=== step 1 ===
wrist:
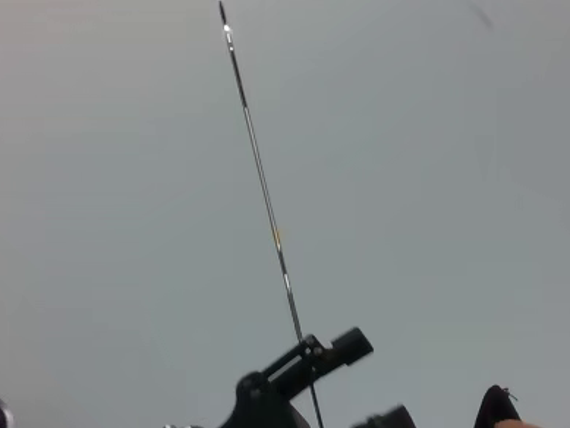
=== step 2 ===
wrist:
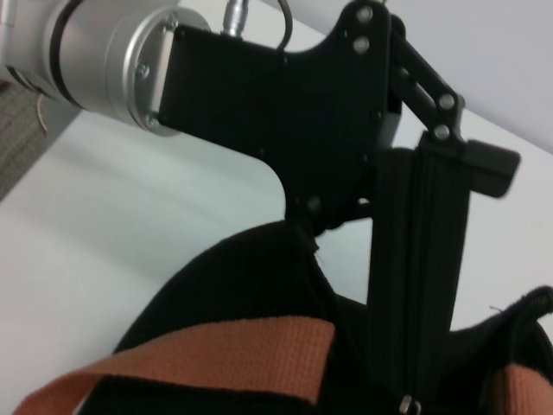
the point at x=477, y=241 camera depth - 467 mm
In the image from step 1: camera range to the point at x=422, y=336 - 838 mm
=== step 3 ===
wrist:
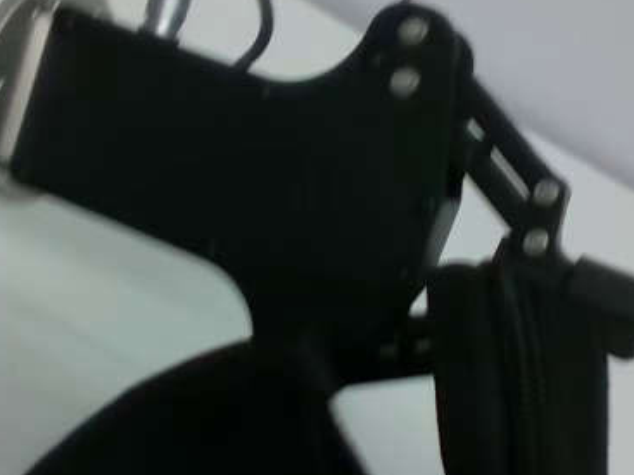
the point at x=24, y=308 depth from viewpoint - 384 mm
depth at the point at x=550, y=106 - 650 mm
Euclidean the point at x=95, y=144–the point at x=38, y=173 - 14 mm
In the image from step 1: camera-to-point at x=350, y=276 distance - 835 mm
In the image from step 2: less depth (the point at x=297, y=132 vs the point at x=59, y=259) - The point at x=297, y=132
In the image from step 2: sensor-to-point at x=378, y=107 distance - 174 mm
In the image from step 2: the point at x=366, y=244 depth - 419 mm
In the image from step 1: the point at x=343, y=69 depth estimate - 830 mm
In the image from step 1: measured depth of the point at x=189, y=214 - 828 mm
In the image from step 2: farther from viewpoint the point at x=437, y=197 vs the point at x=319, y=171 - The point at x=319, y=171
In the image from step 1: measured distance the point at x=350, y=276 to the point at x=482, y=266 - 128 mm
